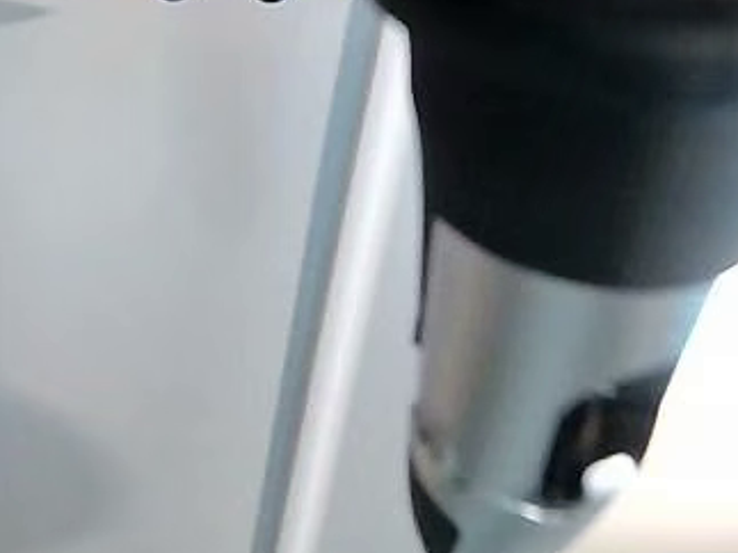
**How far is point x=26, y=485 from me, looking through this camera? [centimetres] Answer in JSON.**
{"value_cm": 25.6}

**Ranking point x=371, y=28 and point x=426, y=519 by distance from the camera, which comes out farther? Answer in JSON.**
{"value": "point x=371, y=28"}

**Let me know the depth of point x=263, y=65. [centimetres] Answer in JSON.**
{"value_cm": 19.5}

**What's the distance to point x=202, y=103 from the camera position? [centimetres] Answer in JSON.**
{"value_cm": 20.2}

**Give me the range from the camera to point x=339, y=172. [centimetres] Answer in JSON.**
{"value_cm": 20.0}

